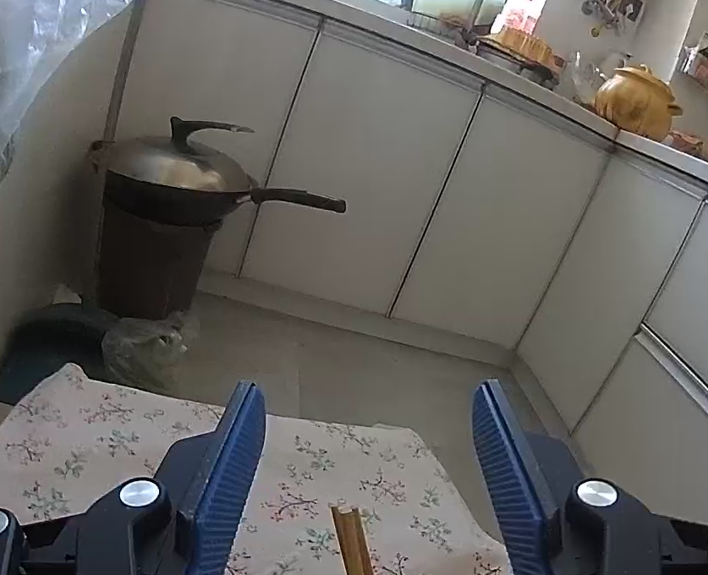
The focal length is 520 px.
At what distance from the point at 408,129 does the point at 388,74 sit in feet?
0.453

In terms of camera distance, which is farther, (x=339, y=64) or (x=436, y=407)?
(x=436, y=407)

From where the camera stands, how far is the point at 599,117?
1.173 m

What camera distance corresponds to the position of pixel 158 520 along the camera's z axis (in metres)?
0.075

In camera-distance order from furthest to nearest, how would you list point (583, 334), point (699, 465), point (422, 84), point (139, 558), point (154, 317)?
point (583, 334) → point (422, 84) → point (154, 317) → point (699, 465) → point (139, 558)

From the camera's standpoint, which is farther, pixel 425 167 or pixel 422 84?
pixel 425 167

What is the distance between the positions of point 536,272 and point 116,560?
55.86 inches

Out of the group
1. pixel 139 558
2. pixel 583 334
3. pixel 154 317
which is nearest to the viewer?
pixel 139 558

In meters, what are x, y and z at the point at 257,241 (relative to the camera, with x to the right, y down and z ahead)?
(-0.235, -0.111, 1.254)

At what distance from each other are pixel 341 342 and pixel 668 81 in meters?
1.338

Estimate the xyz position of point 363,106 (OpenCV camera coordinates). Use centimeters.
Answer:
(1.9, -40.6, 112.8)

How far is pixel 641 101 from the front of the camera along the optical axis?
1.116 meters

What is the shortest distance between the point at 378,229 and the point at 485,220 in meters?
0.273

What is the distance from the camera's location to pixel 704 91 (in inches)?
54.05

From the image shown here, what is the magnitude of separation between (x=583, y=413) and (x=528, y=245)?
1.537 ft

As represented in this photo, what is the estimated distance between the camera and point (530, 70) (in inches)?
50.41

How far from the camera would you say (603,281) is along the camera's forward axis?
1.167 meters

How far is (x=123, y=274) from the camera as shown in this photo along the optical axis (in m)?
0.968

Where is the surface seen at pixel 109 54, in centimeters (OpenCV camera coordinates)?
(-51.2, -47.6, 91.9)

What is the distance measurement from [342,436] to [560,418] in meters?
0.806

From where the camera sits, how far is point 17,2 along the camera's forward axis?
0.166 m

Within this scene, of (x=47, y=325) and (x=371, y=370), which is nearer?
(x=47, y=325)

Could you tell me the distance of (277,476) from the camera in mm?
518
